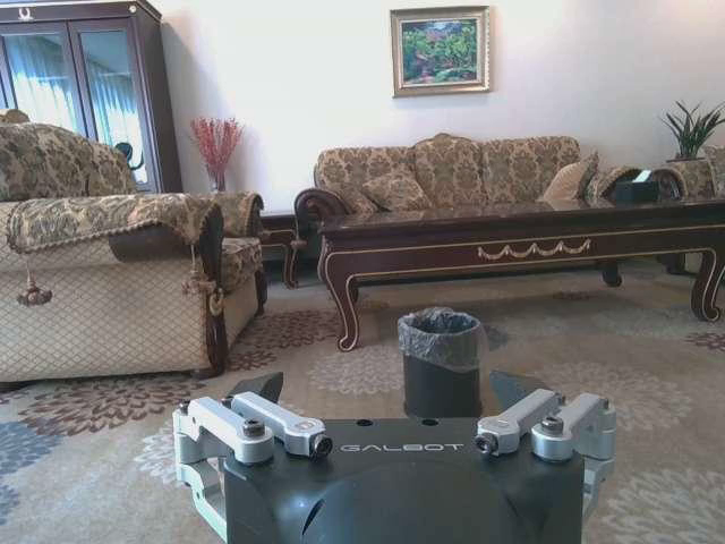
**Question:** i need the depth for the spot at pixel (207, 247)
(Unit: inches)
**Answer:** Estimated at 62.3 in.

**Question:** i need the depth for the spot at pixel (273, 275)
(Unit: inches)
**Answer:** Estimated at 136.3 in.

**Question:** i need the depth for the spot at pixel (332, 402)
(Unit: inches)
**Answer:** Estimated at 54.7 in.

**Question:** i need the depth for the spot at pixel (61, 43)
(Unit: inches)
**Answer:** Estimated at 121.1 in.

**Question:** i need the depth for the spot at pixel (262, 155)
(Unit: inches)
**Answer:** Estimated at 144.3 in.

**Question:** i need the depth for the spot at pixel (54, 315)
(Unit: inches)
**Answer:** Estimated at 59.5 in.

